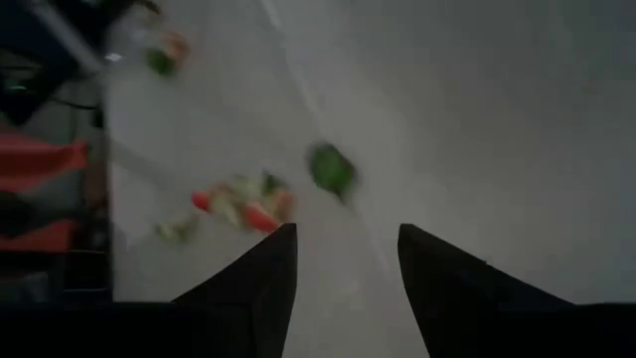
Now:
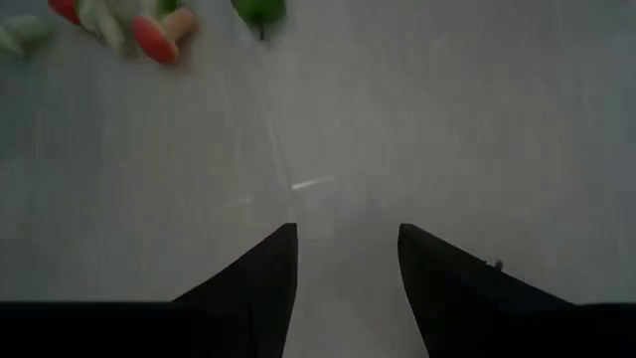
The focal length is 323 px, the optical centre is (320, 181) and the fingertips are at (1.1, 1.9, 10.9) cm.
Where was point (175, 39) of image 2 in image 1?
[274, 211]
